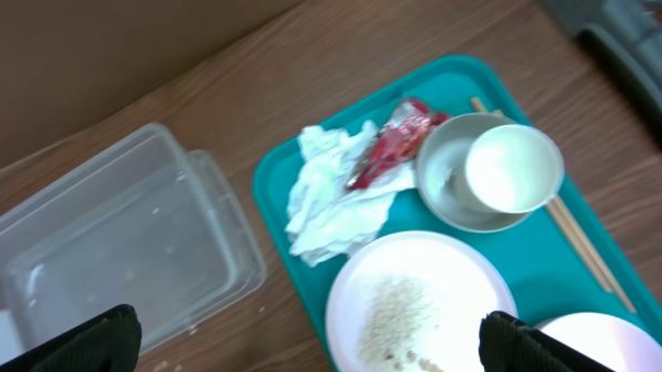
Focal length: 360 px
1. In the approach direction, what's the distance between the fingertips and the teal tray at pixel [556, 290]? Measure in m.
0.21 m
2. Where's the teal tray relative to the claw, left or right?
right
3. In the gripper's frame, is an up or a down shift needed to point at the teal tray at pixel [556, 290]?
down
